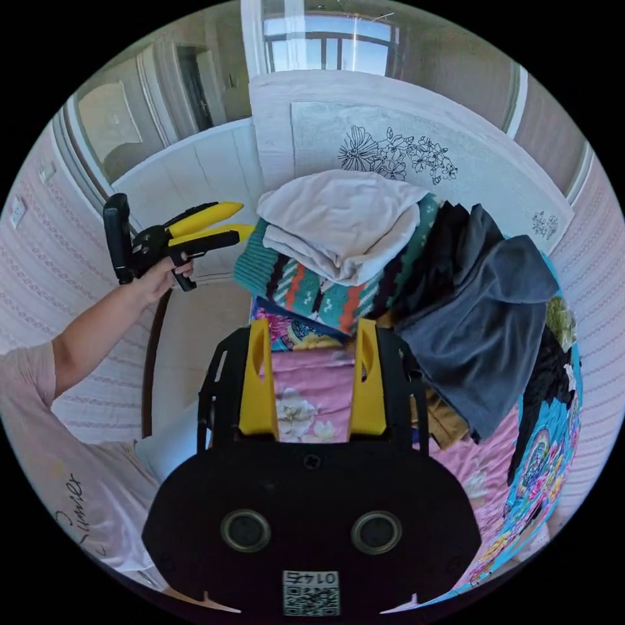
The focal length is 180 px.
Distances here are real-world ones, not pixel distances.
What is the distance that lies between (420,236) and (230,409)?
25.5cm

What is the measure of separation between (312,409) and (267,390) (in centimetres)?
30.1

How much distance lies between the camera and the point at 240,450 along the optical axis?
46 mm

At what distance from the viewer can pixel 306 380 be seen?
345 millimetres

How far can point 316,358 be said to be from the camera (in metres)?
0.357

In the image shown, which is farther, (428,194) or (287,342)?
(287,342)

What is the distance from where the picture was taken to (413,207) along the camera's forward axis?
0.198 metres

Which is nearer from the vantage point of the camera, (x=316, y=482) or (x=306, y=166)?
(x=316, y=482)

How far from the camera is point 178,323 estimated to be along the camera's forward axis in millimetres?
1015

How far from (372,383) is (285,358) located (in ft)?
1.016

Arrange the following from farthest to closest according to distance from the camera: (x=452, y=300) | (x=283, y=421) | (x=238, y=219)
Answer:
(x=238, y=219)
(x=283, y=421)
(x=452, y=300)

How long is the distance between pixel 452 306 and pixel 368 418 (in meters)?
0.147

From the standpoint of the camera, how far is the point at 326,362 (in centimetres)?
35.2

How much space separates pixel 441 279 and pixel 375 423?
0.537 feet

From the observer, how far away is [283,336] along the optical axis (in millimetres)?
394

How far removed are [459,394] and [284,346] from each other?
1.052 feet

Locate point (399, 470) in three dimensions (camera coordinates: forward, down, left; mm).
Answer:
(39, 44, -26)

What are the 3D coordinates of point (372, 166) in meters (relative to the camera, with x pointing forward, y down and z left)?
(0.384, -0.417, -0.171)

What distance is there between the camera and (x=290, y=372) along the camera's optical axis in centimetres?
35.5

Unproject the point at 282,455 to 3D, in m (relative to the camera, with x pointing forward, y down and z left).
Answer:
(0.046, 0.041, 0.008)

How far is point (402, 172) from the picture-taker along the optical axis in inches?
15.19

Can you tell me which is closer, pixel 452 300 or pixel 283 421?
pixel 452 300

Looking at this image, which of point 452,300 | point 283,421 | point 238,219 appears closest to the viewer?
point 452,300
